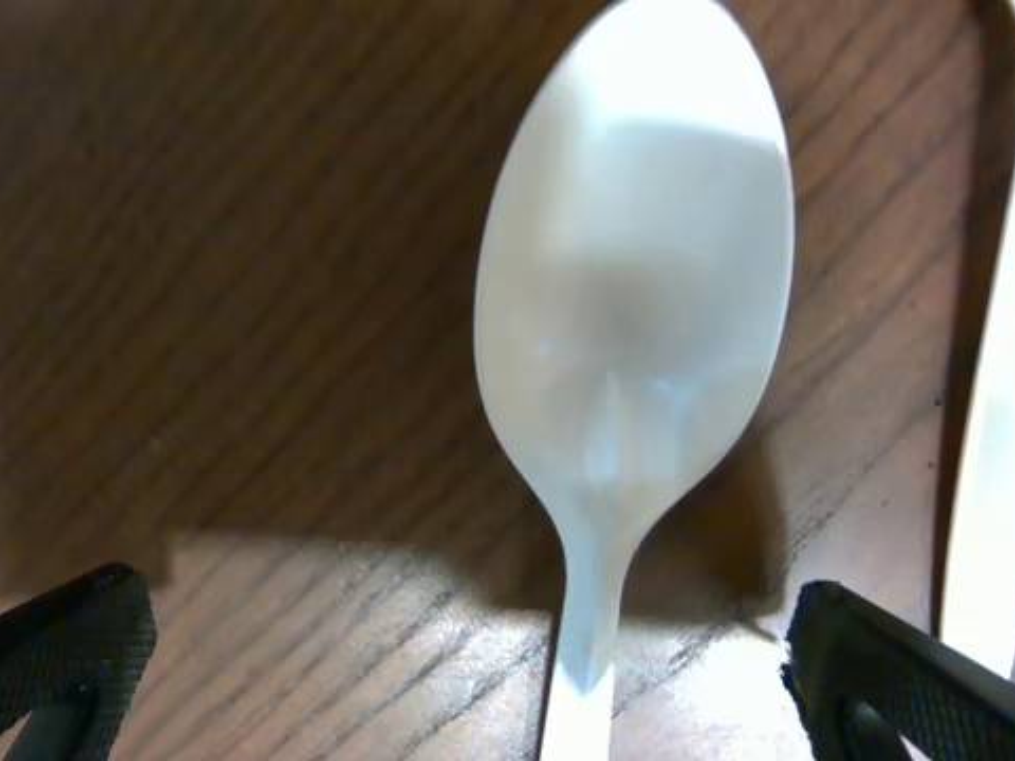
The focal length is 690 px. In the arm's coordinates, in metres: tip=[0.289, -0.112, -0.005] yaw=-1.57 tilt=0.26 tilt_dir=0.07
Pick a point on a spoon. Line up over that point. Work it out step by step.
Spoon: at (633, 277)
Going straight down, the gripper lands at: (465, 601)
Error right in the picture ≈ 0.020 m
Error up in the picture ≈ 0.048 m
Picture right, in the arm's axes = (cos(yaw), sin(yaw)) = (cos(-1.57), sin(-1.57)) = (0.001, -1.000)
Picture up, in the arm's axes = (-sin(yaw), cos(yaw)) = (1.000, 0.001)
Move = error right × picture right + error up × picture up = 0.020 × (0.001, -1.000) + 0.048 × (1.000, 0.001) = (0.048, -0.020) m
Target = tip + move = (0.289, -0.112) + (0.048, -0.020) = (0.337, -0.132) m
Length of the move = √(0.048² + (-0.020)²) = 0.052 m
Already lined up (within 0.02 m)? 0.052 ≥ 0.02, so no
